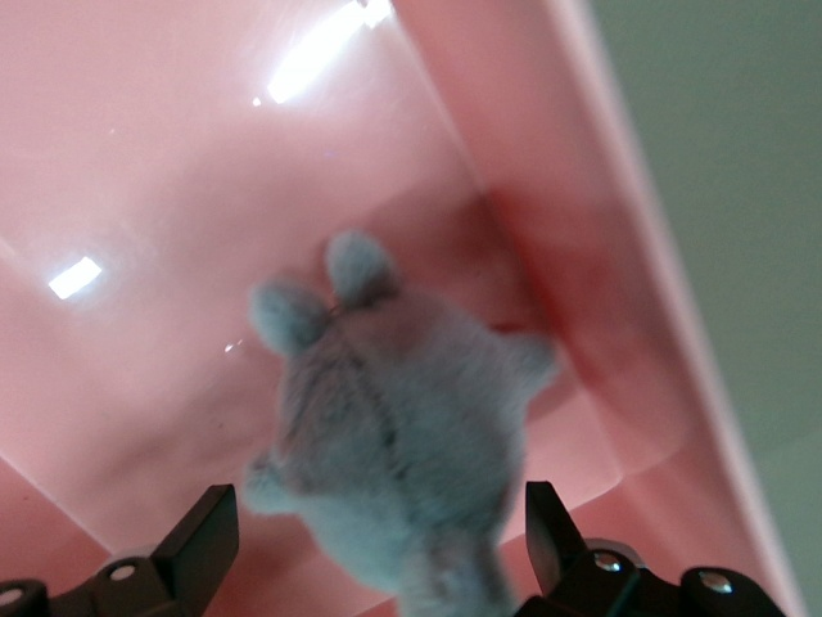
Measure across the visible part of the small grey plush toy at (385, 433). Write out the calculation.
Physical size ≈ 9.3 cm
Edge pixels: (363, 582), (408, 287)
Apparent size = sqrt((408 - 363)^2 + (582 - 287)^2) = 298 px
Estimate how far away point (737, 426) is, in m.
0.229
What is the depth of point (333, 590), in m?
0.244
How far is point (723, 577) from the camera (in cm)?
9.5
